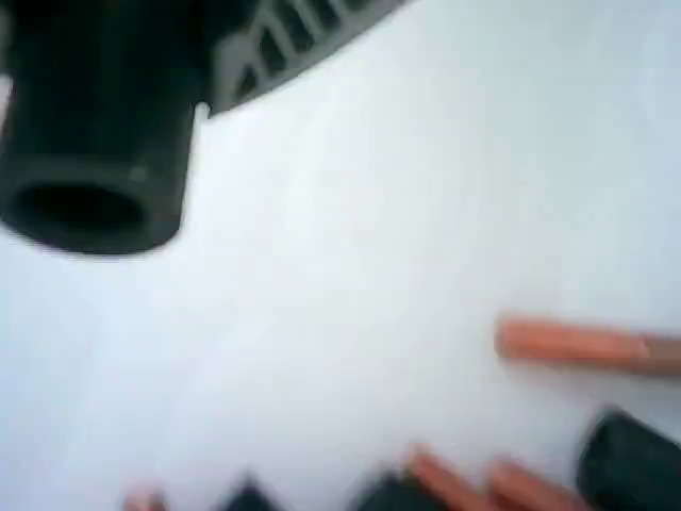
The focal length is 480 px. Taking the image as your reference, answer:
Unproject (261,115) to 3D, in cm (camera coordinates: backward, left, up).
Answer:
(-22.8, 3.4, 6.2)

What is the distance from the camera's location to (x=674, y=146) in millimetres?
232

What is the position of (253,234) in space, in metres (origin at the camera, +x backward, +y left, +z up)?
(-0.242, 0.040, 0.007)

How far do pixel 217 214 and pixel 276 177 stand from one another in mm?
35

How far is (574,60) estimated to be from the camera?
0.223 metres

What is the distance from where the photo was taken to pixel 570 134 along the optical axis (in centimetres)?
23.1

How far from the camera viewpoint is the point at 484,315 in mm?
253

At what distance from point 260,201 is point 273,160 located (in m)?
0.021

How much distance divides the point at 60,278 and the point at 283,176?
125 mm

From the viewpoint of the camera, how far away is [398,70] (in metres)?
0.223

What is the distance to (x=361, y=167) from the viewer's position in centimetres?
23.4

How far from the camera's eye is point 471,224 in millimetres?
241

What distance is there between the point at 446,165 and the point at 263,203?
91 millimetres

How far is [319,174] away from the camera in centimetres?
23.4
